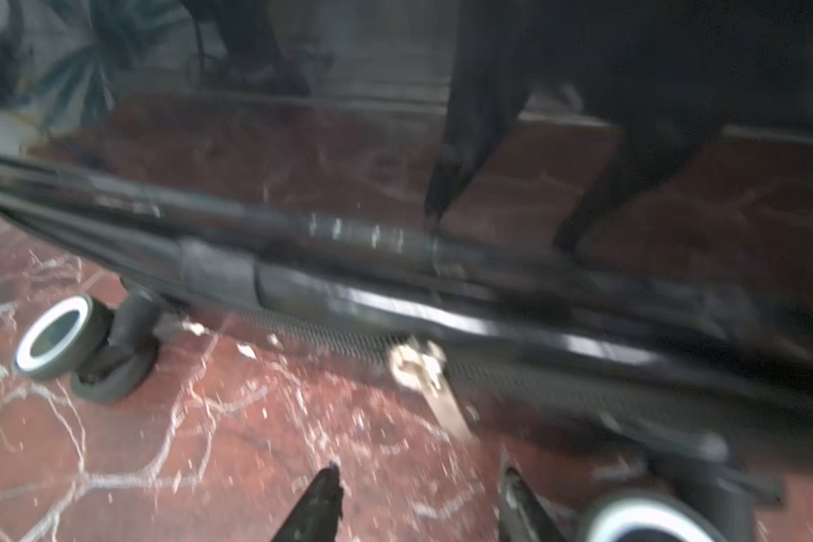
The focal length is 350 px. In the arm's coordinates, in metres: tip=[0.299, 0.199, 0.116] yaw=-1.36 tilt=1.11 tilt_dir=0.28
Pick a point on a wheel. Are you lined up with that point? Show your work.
Wheel: pixel (69, 331)
Going straight down, the gripper lands at: (445, 524)
Gap right in the image ≈ -0.228 m
Gap up in the image ≈ 0.092 m
Image right, in the arm's axes = (cos(yaw), sin(yaw)) = (cos(-1.36), sin(-1.36)) = (0.209, -0.978)
Image up, in the arm's axes = (-sin(yaw), cos(yaw)) = (0.978, 0.209)
Move = gap right * image right + gap up * image up = -0.228 * (0.209, -0.978) + 0.092 * (0.978, 0.209) = (0.042, 0.242) m
New position = tip + move = (0.299, 0.199) + (0.042, 0.242) = (0.341, 0.441) m
Length of the move = sqrt(0.042^2 + 0.242^2) = 0.246 m
Lined up (within 0.02 m)? 0.246 >= 0.02, so no
